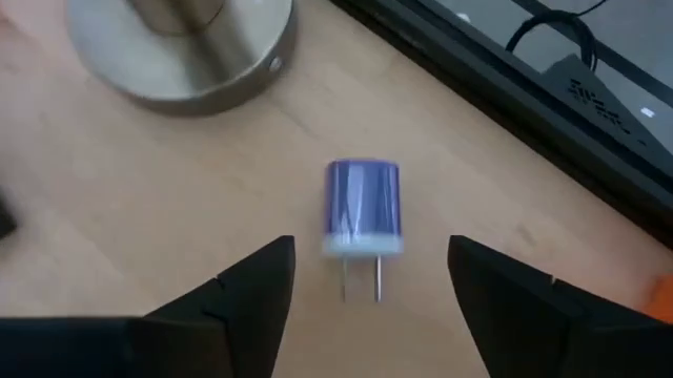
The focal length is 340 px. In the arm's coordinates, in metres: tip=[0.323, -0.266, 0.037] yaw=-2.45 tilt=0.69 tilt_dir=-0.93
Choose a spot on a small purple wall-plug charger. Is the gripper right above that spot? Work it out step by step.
Small purple wall-plug charger: pixel (364, 209)
Going straight down, the gripper lands at: (367, 252)
Error right in the image ≈ 0.000 m
Error up in the image ≈ 0.016 m
Image right, in the arm's axes = (cos(yaw), sin(yaw)) = (cos(-2.45), sin(-2.45)) = (-0.770, -0.638)
Image up, in the arm's axes = (-sin(yaw), cos(yaw)) = (0.638, -0.770)
Move = error right · image right + error up · image up = 0.000 · (-0.770, -0.638) + 0.016 · (0.638, -0.770) = (0.010, -0.012) m
New position = tip + move = (0.323, -0.266) + (0.010, -0.012) = (0.333, -0.278) m
Distance to move = √(0.010² + (-0.012)²) = 0.016 m
Lined up (within 0.02 m)? 0.016 < 0.02, so yes
